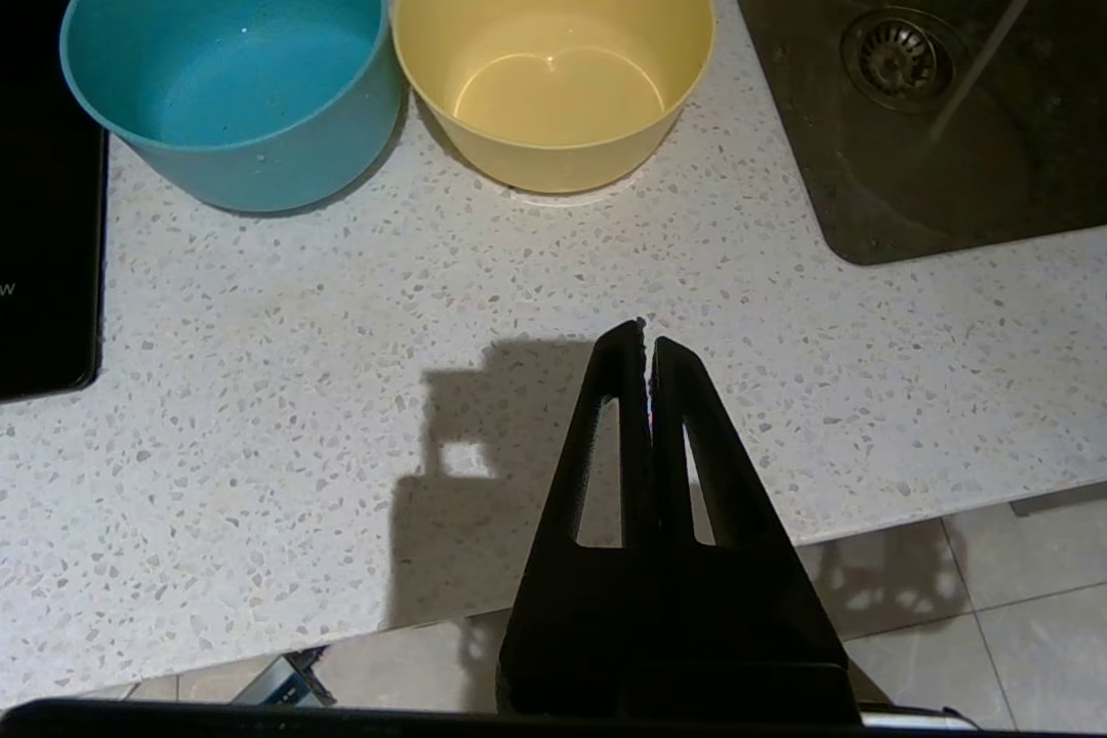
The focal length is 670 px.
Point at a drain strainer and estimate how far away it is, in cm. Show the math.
Location: (899, 42)
Opposite edges: (841, 47), (954, 70)
Apparent span = sqrt((954 - 841)^2 + (70 - 47)^2) = 115 px
Real span ≈ 5.3 cm
Depth = focal length * real span / apparent span = 670 * 5.3 / 115 = 30.9 cm
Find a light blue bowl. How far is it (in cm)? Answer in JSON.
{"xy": [243, 88], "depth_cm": 29.7}
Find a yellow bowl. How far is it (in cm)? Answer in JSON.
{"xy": [554, 80], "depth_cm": 30.1}
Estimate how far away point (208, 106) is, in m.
0.29
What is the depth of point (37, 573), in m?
0.23
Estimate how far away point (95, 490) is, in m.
0.24
